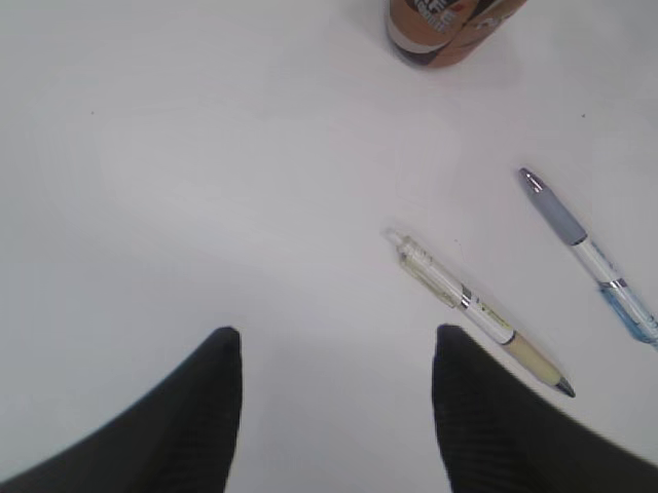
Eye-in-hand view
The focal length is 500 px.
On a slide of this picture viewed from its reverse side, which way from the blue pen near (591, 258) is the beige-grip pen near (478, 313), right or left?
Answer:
Right.
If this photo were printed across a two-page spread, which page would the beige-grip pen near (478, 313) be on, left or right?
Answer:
Right.
